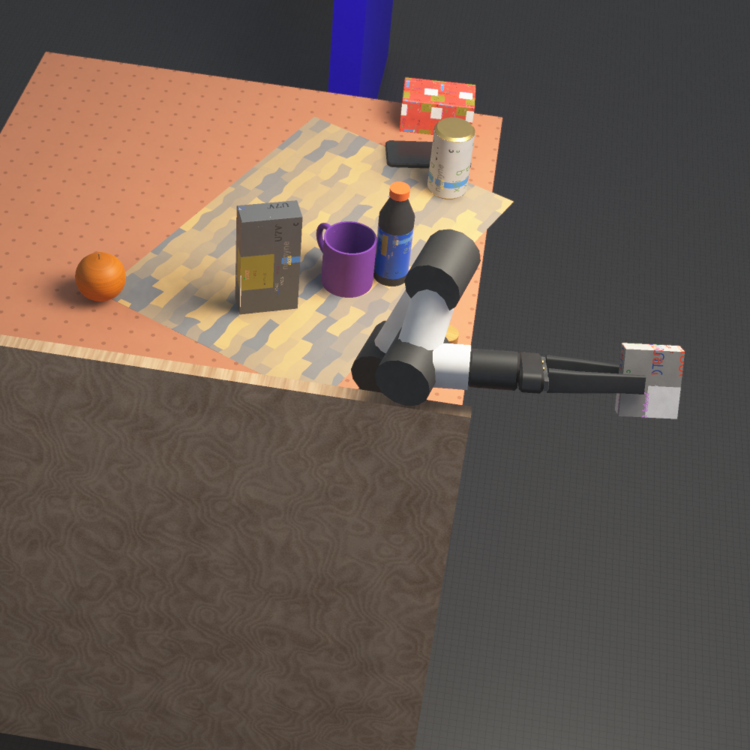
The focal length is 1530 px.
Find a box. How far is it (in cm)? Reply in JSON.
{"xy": [268, 256], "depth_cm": 220.9}
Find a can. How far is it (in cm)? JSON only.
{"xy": [451, 157], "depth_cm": 245.5}
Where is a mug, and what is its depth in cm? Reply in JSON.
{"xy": [347, 258], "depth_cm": 226.8}
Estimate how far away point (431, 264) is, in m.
1.865
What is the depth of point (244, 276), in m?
2.224
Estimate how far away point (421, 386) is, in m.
1.883
